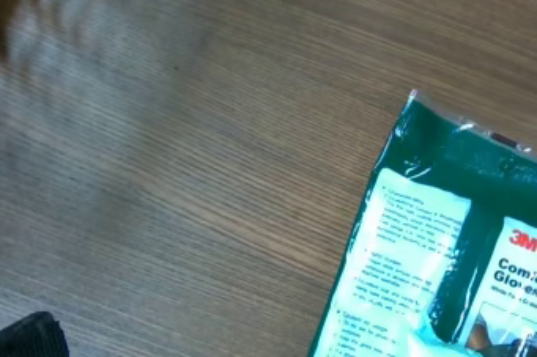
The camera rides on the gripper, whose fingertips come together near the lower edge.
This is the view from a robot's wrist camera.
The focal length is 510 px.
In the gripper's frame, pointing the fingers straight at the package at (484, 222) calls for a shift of 80 mm to the right and 77 mm down.
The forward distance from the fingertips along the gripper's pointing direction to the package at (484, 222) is 159 mm.
